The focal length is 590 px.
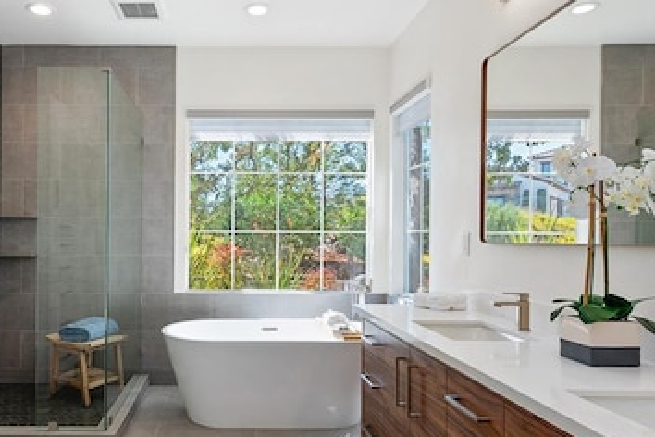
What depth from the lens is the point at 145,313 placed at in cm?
426

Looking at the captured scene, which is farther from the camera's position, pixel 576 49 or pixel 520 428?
pixel 576 49

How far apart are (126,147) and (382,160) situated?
1.83 meters

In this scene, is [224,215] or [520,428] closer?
[520,428]

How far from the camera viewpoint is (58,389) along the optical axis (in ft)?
10.2

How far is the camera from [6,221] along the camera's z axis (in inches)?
165

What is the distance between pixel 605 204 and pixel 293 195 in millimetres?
2955

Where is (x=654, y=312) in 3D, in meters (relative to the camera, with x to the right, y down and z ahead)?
(0.93, 0.27, 1.73)

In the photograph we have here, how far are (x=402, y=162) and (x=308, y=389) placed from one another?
1.82 metres

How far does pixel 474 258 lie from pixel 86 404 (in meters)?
2.21

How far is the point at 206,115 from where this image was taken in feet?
14.2

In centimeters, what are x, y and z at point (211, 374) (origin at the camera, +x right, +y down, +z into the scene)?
(-67, 90, 332)

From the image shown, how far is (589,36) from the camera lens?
77.3 inches

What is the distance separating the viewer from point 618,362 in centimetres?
164

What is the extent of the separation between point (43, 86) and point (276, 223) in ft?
6.41

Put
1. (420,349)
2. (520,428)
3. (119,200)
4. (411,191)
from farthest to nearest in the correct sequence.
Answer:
(411,191), (119,200), (420,349), (520,428)

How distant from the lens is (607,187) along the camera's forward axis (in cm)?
179

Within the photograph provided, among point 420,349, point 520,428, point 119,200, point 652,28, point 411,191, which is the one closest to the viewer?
point 520,428

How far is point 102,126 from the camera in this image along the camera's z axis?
3.18 metres

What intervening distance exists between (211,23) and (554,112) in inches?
98.2

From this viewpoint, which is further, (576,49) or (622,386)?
(576,49)

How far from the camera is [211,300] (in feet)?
14.0

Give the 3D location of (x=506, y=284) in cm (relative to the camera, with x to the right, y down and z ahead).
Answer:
(77, 29, 257)
